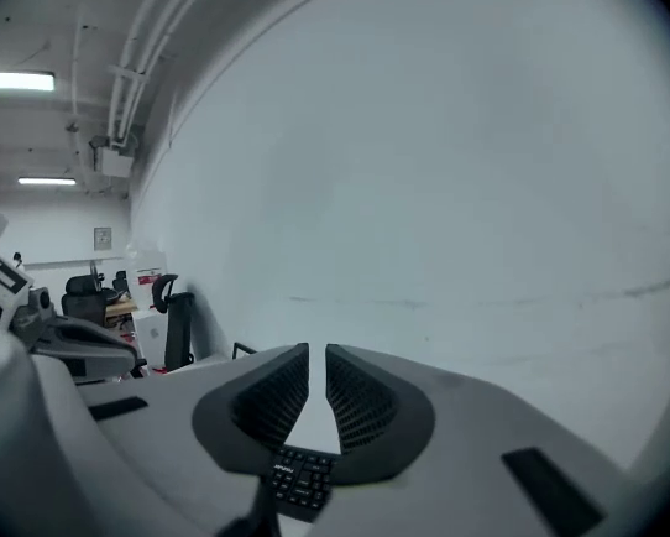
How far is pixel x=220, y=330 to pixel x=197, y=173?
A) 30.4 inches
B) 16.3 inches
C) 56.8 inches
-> A
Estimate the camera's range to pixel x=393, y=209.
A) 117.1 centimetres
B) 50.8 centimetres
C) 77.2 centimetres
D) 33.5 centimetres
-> D
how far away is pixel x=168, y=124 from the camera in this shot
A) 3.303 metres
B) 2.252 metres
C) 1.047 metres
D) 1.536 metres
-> C
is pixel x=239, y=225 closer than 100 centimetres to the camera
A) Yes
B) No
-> A
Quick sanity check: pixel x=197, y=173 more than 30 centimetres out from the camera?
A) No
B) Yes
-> B
